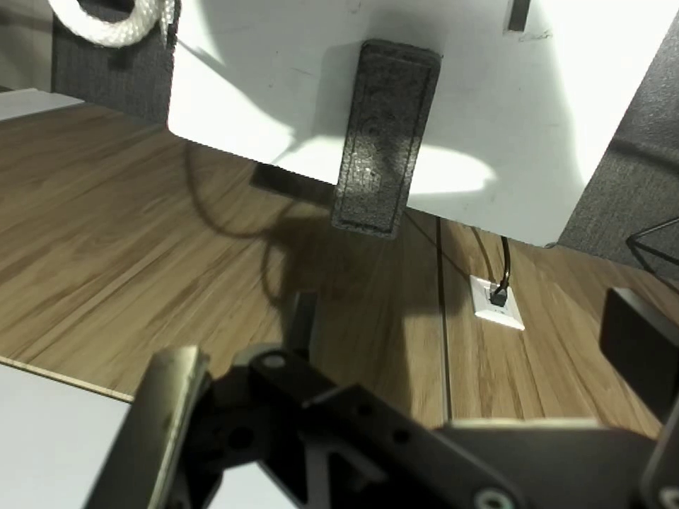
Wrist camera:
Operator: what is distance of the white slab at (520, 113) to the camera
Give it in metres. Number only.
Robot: 0.339
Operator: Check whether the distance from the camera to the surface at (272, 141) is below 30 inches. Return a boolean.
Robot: True
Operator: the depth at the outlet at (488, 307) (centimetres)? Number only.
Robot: 85.9
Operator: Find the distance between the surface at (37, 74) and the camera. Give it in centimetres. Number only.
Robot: 144.0
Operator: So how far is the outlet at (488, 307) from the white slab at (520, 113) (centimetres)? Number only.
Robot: 56.7
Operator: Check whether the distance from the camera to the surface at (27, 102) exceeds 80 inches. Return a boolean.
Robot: False
